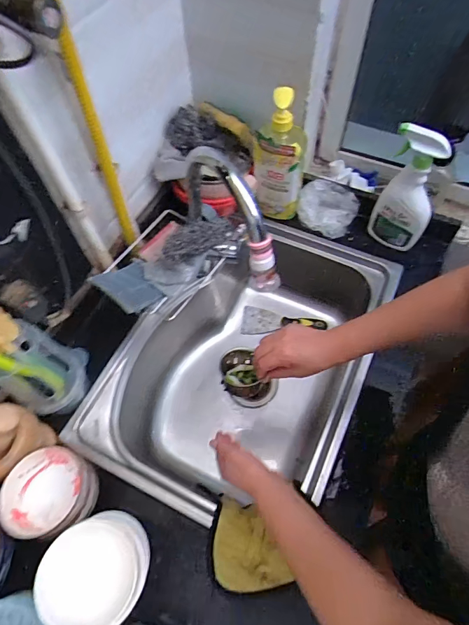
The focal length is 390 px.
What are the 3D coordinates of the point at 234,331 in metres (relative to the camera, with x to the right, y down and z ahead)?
(0.001, 0.045, 0.968)

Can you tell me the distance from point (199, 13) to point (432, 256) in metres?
0.623

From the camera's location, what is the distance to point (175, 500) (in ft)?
2.008

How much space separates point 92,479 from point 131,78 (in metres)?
0.692

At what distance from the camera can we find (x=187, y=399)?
933 mm

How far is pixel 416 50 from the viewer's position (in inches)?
31.48

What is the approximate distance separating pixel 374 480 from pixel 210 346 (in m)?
0.484

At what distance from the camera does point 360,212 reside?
0.855m

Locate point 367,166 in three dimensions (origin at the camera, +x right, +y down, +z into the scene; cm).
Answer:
(30.6, -33.7, 90.7)

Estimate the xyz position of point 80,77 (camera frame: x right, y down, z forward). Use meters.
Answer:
(-0.183, -0.280, 0.470)

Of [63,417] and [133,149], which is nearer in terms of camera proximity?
[63,417]

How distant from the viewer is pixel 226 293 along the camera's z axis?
0.983 m

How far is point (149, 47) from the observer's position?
691 mm

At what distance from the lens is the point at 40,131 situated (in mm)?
518

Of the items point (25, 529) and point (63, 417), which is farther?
point (63, 417)

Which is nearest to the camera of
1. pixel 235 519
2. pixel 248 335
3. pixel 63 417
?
pixel 235 519

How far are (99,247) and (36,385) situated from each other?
26.6 cm

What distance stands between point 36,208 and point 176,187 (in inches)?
12.13

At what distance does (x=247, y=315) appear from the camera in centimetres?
97.2

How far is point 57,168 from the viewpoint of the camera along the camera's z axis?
0.573 meters

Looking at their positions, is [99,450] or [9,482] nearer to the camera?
[9,482]

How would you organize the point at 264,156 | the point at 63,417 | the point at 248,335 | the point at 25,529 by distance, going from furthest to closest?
the point at 248,335, the point at 264,156, the point at 63,417, the point at 25,529

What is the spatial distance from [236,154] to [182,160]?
0.388ft
